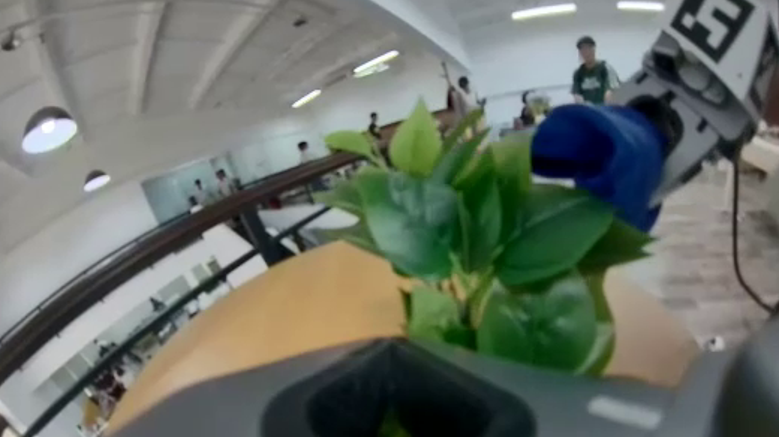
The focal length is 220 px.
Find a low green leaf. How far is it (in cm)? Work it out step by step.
Pixel: (409, 214)
Edges: (367, 225), (457, 225)
Size in the image = 457 - 367 = 90 px
Physical size ~ 4.7 cm
Depth = focal length * physical size / size in the image = 220 * 4.7 / 90 = 11.5 cm
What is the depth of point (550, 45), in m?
2.353
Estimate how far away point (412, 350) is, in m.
0.073
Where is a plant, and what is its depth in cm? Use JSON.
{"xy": [447, 232], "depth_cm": 11.3}
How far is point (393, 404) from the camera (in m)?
0.074
